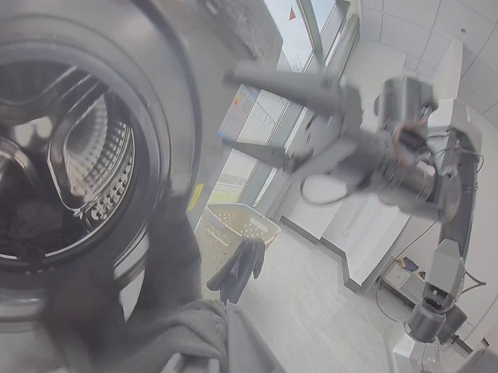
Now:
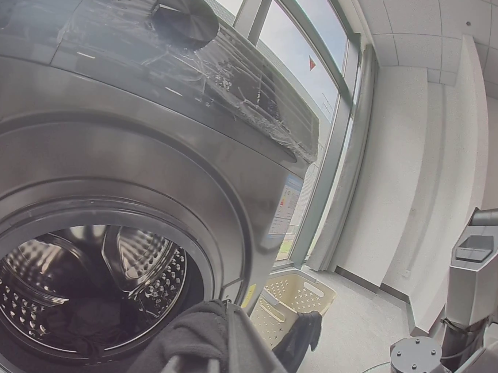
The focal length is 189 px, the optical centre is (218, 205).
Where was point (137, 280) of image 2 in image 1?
[83, 198]
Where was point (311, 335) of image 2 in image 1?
[254, 261]
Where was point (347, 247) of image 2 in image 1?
[293, 200]
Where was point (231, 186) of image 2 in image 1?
[188, 62]
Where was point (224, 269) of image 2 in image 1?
[172, 155]
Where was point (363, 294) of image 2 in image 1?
[303, 244]
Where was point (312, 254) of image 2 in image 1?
[260, 202]
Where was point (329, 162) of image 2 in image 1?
[289, 114]
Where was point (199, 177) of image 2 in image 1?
[159, 41]
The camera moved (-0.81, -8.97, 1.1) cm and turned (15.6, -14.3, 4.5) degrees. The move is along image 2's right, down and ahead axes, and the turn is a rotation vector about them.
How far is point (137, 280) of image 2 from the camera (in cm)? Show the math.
In image 1: (83, 198)
Lens distortion: too large to triangulate
Depth ~ 53.1 cm
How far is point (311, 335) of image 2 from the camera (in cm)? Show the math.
In image 1: (254, 261)
Lens distortion: too large to triangulate
Depth ~ 50.0 cm
